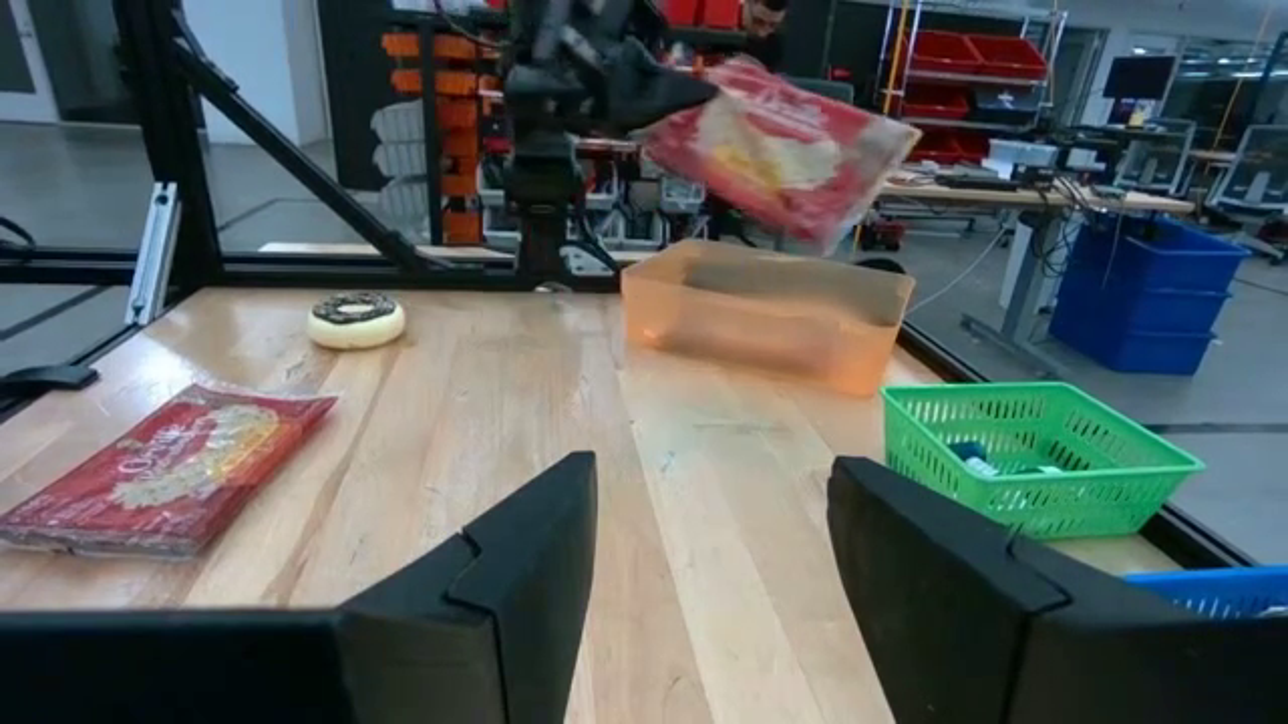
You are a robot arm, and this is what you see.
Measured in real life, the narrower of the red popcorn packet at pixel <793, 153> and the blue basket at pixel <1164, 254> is the red popcorn packet.
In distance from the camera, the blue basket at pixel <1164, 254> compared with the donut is farther.
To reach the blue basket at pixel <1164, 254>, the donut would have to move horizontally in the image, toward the right.
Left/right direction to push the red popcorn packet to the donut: left.
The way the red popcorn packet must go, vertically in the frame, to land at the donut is down.
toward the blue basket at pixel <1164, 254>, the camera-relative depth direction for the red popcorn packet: farther
